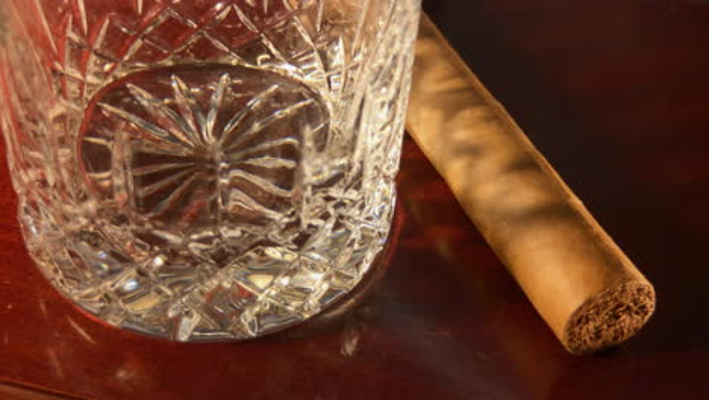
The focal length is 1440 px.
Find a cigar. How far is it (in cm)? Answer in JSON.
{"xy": [523, 206], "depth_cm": 28.5}
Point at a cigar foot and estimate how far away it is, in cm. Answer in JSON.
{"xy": [609, 317], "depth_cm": 26.7}
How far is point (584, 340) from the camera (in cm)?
26.7
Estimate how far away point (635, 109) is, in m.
0.333
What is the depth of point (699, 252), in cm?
29.5
